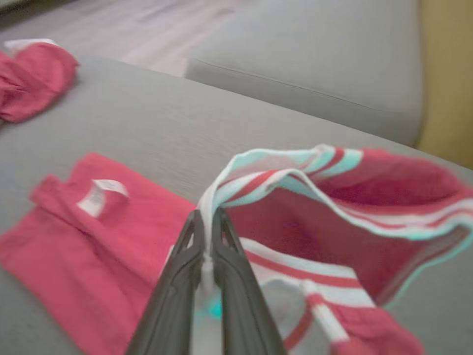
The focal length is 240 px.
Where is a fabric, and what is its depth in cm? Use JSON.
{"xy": [319, 57], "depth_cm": 53.9}
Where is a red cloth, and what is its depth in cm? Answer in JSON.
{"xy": [8, 95], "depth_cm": 36.4}
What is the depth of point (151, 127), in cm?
35.5
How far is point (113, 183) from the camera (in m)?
0.261
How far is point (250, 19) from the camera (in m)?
0.689
